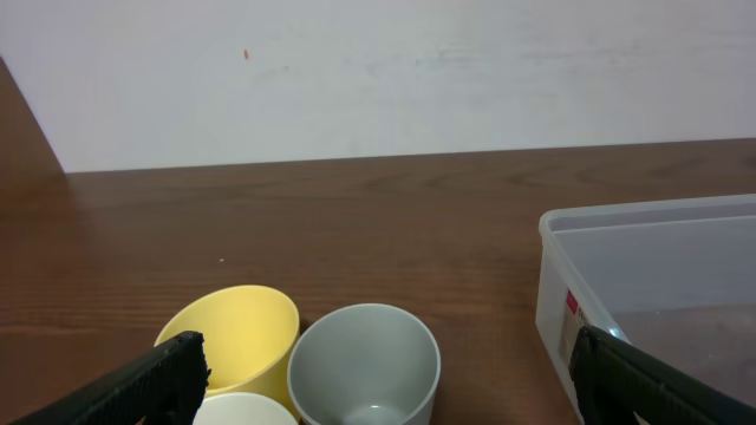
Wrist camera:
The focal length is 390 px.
**Which way is the yellow cup, left or right of the gripper jaws? Tell me briefly.**
Left.

**What distance is the container at (650, 261) from the robot's fingertips (cm)? Tell me briefly.**
Around 28.4 centimetres, I'd say.

**tcp to the yellow cup along the approach axis, how far
In cm, please. Tell me briefly.**
The yellow cup: 12.6 centimetres.

